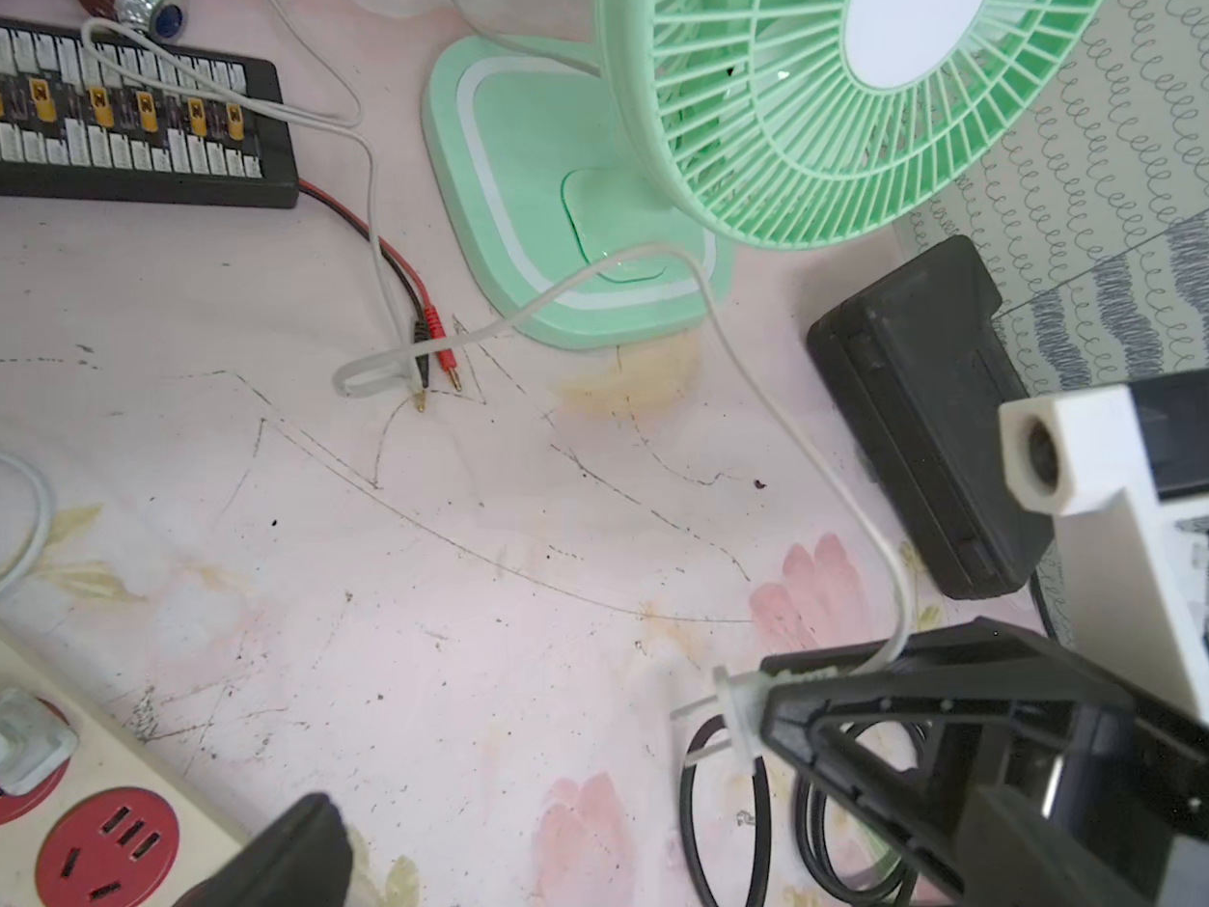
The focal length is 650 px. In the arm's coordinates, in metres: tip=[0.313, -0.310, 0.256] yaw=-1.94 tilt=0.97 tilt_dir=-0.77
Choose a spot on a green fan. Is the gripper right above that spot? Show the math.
Green fan: at (834, 38)
Where the gripper would land: (386, 775)
Gap right in the picture ≈ 0.080 m
Gap up in the picture ≈ 0.227 m
Picture right, in the arm's axes = (cos(yaw), sin(yaw)) = (cos(-1.94), sin(-1.94)) = (-0.361, -0.933)
Picture up, in the arm's axes = (-sin(yaw), cos(yaw)) = (0.933, -0.361)
Move = gap right × picture right + gap up × picture up = 0.080 × (-0.361, -0.933) + 0.227 × (0.933, -0.361) = (0.183, -0.157) m
Goal = tip + move = (0.313, -0.310) + (0.183, -0.157) = (0.496, -0.467) m
Length of the move = √(0.183² + (-0.157)²) = 0.241 m
Lined up (within 0.02 m)? 0.241 ≥ 0.02, so no
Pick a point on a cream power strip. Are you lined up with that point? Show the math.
Cream power strip: at (94, 850)
Where the gripper would land: (386, 775)
Gap right in the picture ≈ -0.093 m
Gap up in the picture ≈ -0.018 m
Picture right, in the arm's axes = (cos(yaw), sin(yaw)) = (cos(-1.94), sin(-1.94)) = (-0.361, -0.933)
Picture up, in the arm's axes = (-sin(yaw), cos(yaw)) = (0.933, -0.361)
Move = gap right × picture right + gap up × picture up = -0.093 × (-0.361, -0.933) + (-0.018) × (0.933, -0.361) = (0.017, 0.093) m
Goal = tip + move = (0.313, -0.310) + (0.017, 0.093) = (0.330, -0.217) m
Length of the move = √(0.017² + 0.093²) = 0.095 m
Lined up (within 0.02 m)? 0.095 ≥ 0.02, so no
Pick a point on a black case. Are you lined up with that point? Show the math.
Black case: at (911, 360)
Where the gripper would land: (386, 775)
Gap right in the picture ≈ 0.307 m
Gap up in the picture ≈ 0.251 m
Picture right, in the arm's axes = (cos(yaw), sin(yaw)) = (cos(-1.94), sin(-1.94)) = (-0.361, -0.933)
Picture up, in the arm's axes = (-sin(yaw), cos(yaw)) = (0.933, -0.361)
Move = gap right × picture right + gap up × picture up = 0.307 × (-0.361, -0.933) + 0.251 × (0.933, -0.361) = (0.123, -0.377) m
Goal = tip + move = (0.313, -0.310) + (0.123, -0.377) = (0.436, -0.687) m
Length of the move = √(0.123² + (-0.377)²) = 0.397 m
Lined up (within 0.02 m)? 0.397 ≥ 0.02, so no
